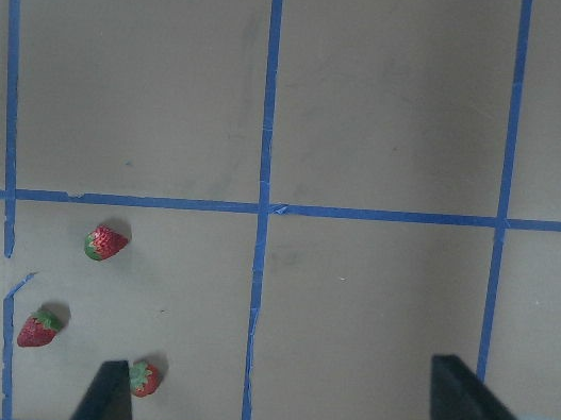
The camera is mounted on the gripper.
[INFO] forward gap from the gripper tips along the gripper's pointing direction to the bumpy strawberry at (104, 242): 0.29 meters
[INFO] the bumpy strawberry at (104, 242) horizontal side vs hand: Left
